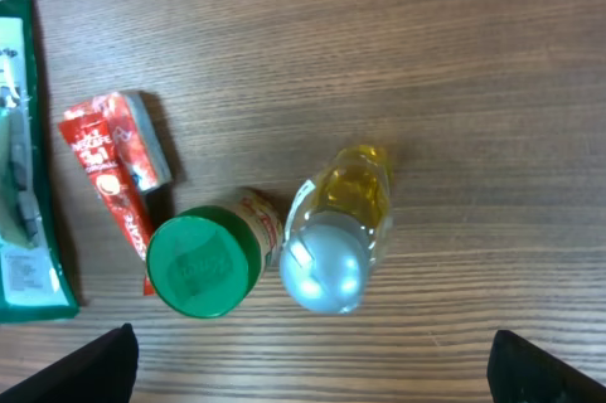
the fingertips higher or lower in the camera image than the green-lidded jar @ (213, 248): Lower.
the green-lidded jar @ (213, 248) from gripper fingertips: 152 mm.
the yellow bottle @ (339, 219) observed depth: 146 mm.
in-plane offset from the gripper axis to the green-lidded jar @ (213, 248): 58 mm to the left, 52 mm down.
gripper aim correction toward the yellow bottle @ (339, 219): 9 mm to the right, 4 mm up.
